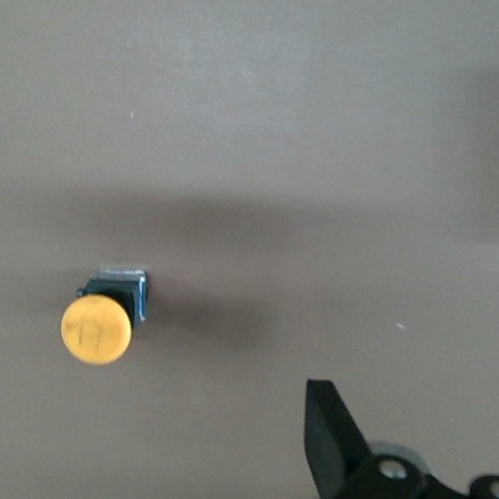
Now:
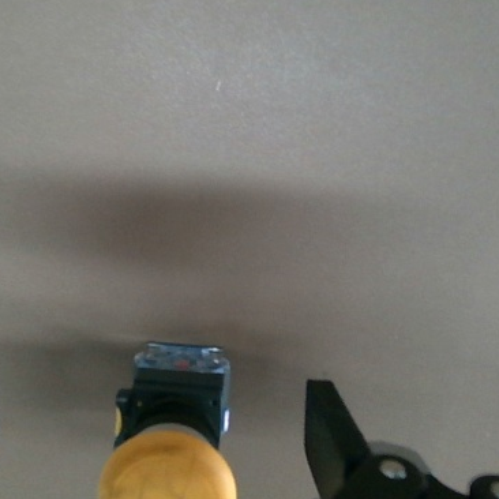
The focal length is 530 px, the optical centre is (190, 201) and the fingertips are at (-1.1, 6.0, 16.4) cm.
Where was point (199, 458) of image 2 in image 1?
[109, 307]
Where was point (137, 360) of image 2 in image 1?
[91, 276]
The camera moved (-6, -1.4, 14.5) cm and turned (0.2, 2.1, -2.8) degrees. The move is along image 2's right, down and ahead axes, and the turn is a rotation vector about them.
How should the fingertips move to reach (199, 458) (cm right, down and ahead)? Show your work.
Match in image 1: (109, 307)
Lens distortion: small
Without the rotation = (109, 307) rotated by (-0.2, -2.1, 2.8) degrees = (84, 305)
Disparity in y = 305 − 458 = -153 px
Pixels from centre = 305 − 201 = 104 px
Depth = (focal length × move down − pixels from centre × move ahead) / disparity = (530 × (-1.4) − 104 × 14.5) / (-153) = (-742 − 1508) / (-153) = -2250 / (-153) = 14.7 cm
Right of the camera = (x − centre x) × depth / focal length = (199 − 190) × 14.7 / 530 = 0.2 cm
Down from the camera = (y − centre y) × depth / focal length = (458 − 201) × 14.7 / 530 = 7.1 cm
Offset = (right, down, depth) − fingertips = (0.2, 7.1, 14.7) − (-1.1, 6.0, 16.4) = (1.3, 1.1, -1.7) cm
Between the fingers? maybe
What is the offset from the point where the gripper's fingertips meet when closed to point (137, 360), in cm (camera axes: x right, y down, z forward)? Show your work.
Match in image 1: (91, 276)
Lens distortion: small
Without the rotation = (91, 276) rotated by (-0.2, -2.1, 2.8) degrees = (67, 273)
Disparity in y = 273 − 360 = -87 px
Pixels from centre = 273 − 201 = 72 px
Depth = (focal length × move down − pixels from centre × move ahead) / disparity = (530 × (-1.4) − 72 × 14.5) / (-87) = (-742 − 1044) / (-87) = -1786 / (-87) = 20.5 cm
Right of the camera = (x − centre x) × depth / focal length = (137 − 190) × 20.5 / 530 = -2.0 cm
Down from the camera = (y − centre y) × depth / focal length = (360 − 201) × 20.5 / 530 = 6.2 cm
Offset = (right, down, depth) − fingertips = (-2.0, 6.2, 20.5) − (-1.1, 6.0, 16.4) = (-0.9, 0.2, 4.1) cm
Between the fingers? no
